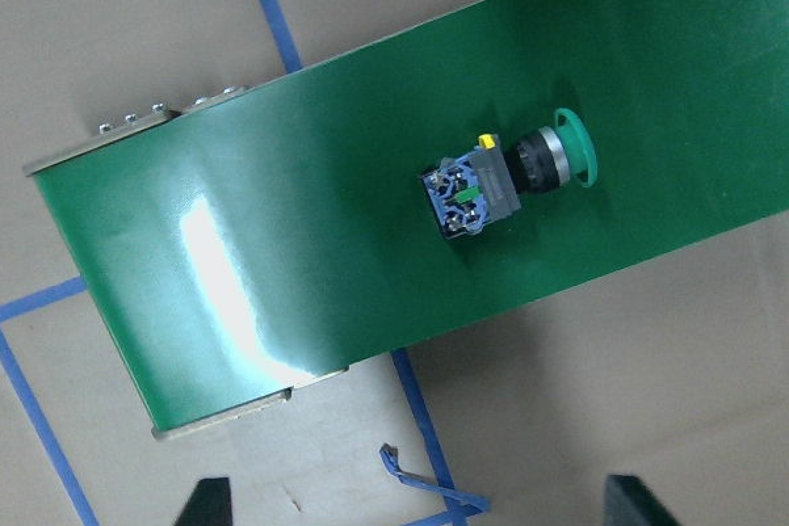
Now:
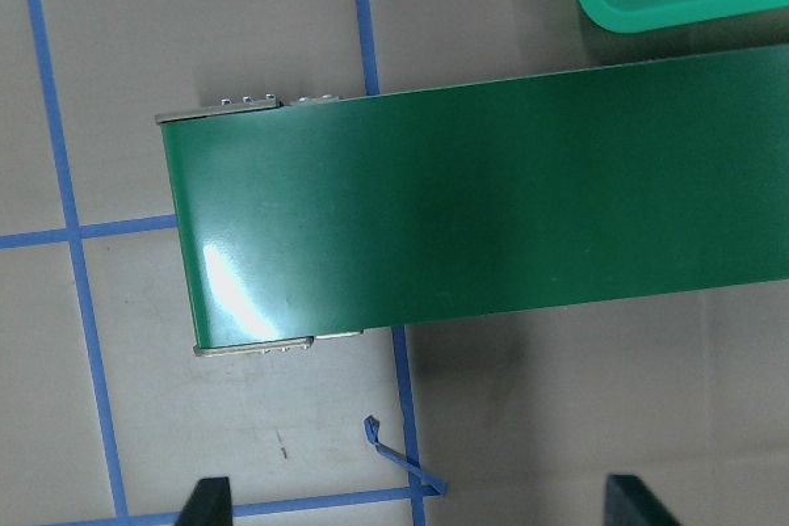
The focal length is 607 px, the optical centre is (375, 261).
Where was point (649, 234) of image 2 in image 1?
[673, 170]
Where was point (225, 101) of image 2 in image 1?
[104, 128]
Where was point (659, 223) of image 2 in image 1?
[684, 154]
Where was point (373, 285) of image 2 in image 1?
[344, 312]
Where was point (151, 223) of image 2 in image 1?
[72, 286]
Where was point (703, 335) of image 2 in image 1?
[754, 265]
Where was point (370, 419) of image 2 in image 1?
[385, 447]
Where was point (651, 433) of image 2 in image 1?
[714, 391]
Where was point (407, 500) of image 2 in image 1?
[448, 525]
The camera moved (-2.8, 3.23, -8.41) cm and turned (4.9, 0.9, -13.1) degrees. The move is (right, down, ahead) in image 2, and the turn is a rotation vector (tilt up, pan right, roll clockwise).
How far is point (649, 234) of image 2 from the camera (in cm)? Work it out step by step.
Same point in image 1: (673, 170)
Lens distortion: small
Without the rotation = (673, 170) rotated by (-4.9, -0.9, 13.1) degrees = (667, 290)
Shift in y = 290 − 234 = 56 px
Pixels from centre = 290 − 261 = 29 px
Depth = (focal length × move down − pixels from centre × move ahead) ÷ shift = (607 × 3.23 − 29 × (-8.41)) ÷ 56 = (1960.61 − (-243.89)) ÷ 56 = 2204.5 ÷ 56 = 39.4 cm
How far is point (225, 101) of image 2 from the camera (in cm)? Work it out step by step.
Same point in image 1: (104, 128)
Lens distortion: small
Without the rotation = (104, 128) rotated by (-4.9, -0.9, 13.1) degrees = (129, 122)
Shift in x = 129 − 225 = -96 px
Pixels from centre = 129 − 375 = -246 px
Depth = (focal length × move right − pixels from centre × move ahead) ÷ shift = (607 × (-2.8) − (-246) × (-8.41)) ÷ (-96) = (-1699.6 − 2068.86) ÷ (-96) = -3768.46 ÷ (-96) = 39.3 cm
